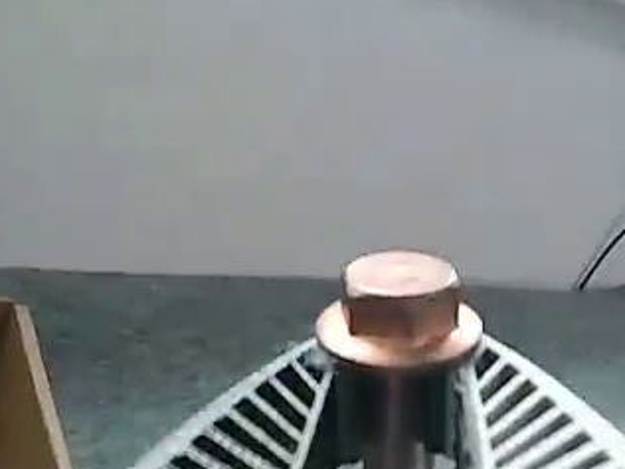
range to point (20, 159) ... 475mm
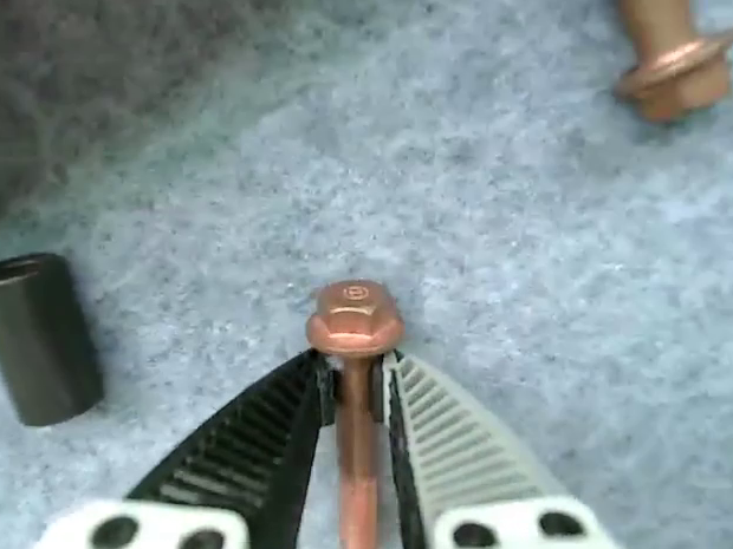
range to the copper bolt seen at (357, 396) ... 120mm
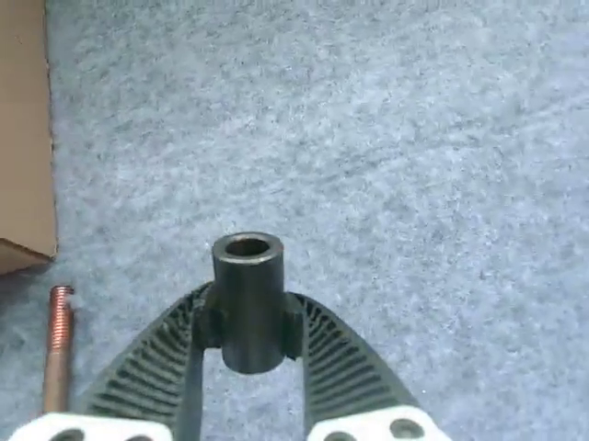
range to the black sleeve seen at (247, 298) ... 106mm
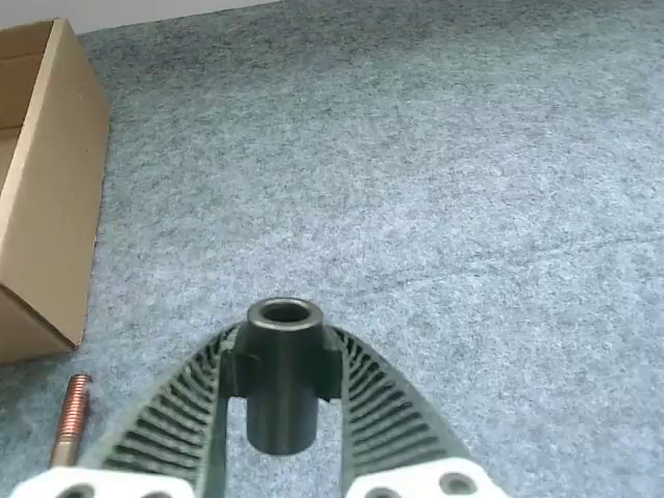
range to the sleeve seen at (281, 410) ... 114mm
